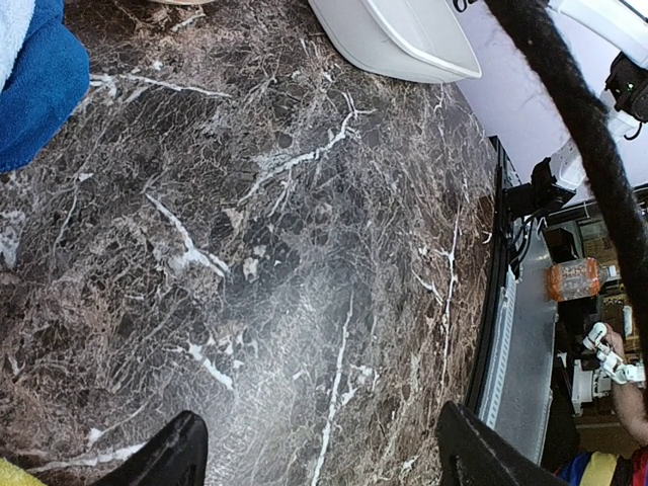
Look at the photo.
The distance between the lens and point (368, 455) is twenty-six centimetres.
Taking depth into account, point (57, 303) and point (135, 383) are six centimetres apart.
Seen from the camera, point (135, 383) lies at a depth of sixteen centimetres.
